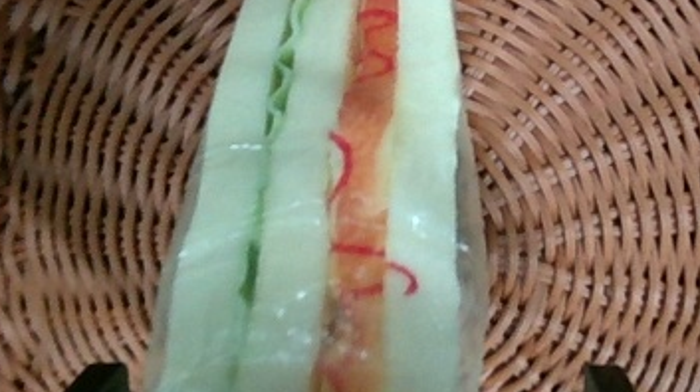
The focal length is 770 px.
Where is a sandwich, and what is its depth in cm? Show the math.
Pixel: (324, 299)
Edges: (169, 258), (484, 277)
Apparent size = √((484 − 169)² + (277 − 258)²) = 316 px
Real size ≈ 5.7 cm
Distance = focal length × real size ÷ apparent size = 770 × 5.7 ÷ 316 = 13.9 cm
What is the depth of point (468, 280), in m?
0.138
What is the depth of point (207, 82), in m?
0.202
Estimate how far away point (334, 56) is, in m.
0.160
